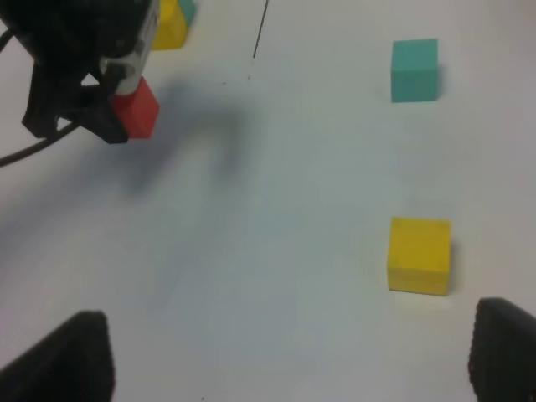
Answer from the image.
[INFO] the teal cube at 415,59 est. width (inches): 1.6
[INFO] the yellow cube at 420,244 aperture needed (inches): 1.6
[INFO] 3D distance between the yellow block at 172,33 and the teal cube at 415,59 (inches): 11.6
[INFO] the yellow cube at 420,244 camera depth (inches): 14.0
